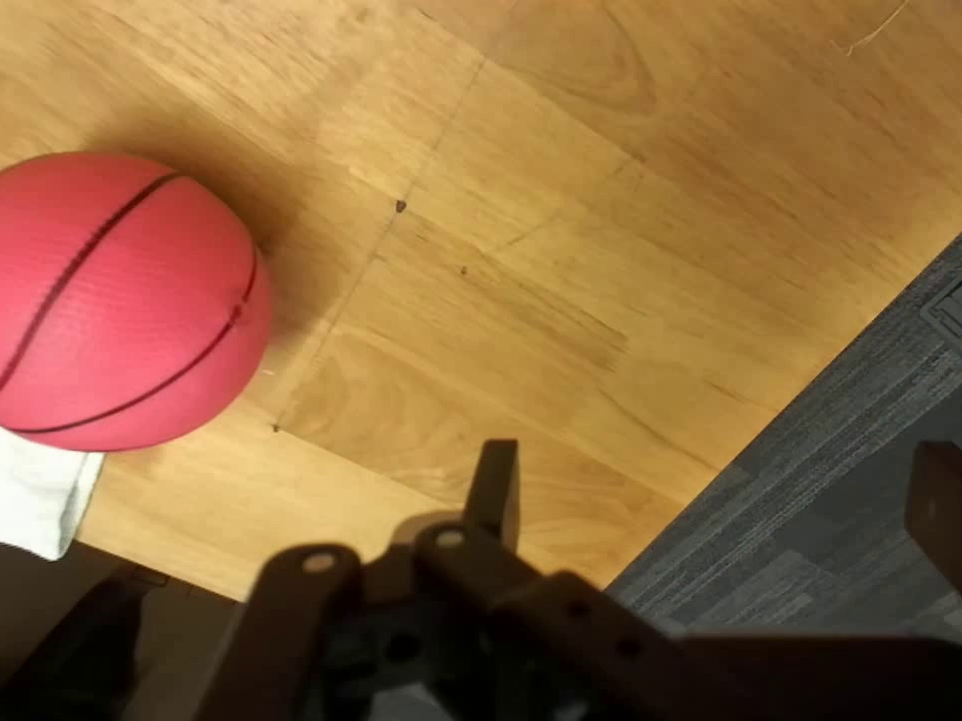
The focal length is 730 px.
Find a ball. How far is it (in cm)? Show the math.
Position in the image: (100, 299)
Edges: (102, 154), (102, 452)
Span in pixels = 452 − 154 = 298 px
Real span ≈ 10.8 cm
Distance from the camera = focal length × real span ÷ span in pixels = 730 × 10.8 ÷ 298 = 26.5 cm
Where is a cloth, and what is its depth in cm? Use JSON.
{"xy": [4, 482], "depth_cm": 40.6}
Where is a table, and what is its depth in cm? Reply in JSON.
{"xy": [555, 250], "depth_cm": 35.2}
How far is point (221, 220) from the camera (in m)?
0.285
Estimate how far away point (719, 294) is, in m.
0.367
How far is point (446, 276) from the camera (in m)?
0.358
